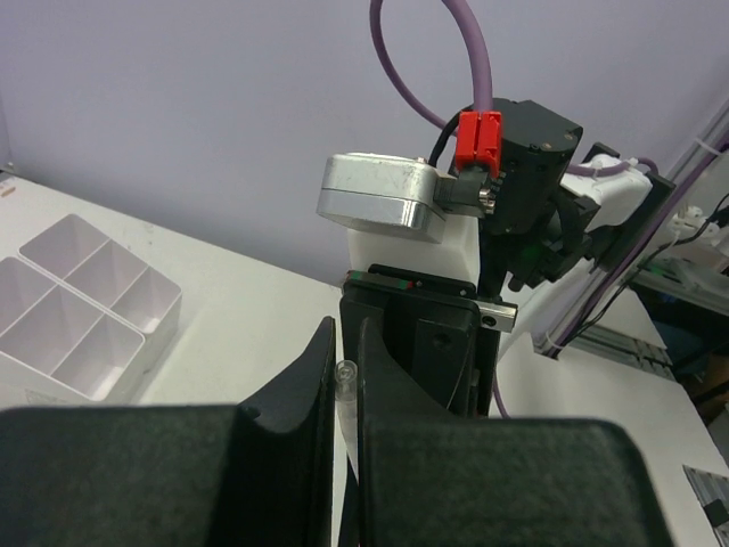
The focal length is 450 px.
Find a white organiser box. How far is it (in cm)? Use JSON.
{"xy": [89, 316], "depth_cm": 48.7}
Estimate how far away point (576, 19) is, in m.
0.553
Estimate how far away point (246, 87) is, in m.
0.659
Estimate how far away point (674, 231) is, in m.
0.722
